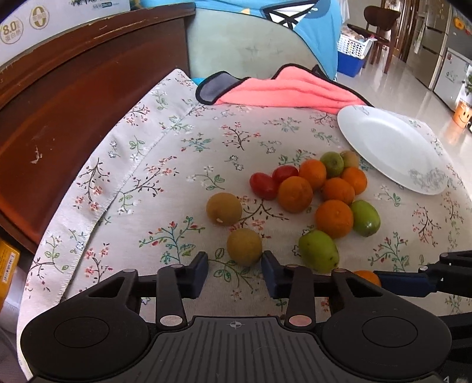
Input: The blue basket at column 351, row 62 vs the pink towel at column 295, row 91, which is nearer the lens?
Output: pink towel
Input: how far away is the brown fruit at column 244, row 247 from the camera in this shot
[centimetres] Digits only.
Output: 15.4
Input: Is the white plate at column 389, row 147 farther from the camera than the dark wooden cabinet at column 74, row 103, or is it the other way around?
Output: white plate
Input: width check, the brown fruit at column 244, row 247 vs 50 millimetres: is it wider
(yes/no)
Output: no
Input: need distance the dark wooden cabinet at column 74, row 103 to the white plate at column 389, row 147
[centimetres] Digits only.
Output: 41.4
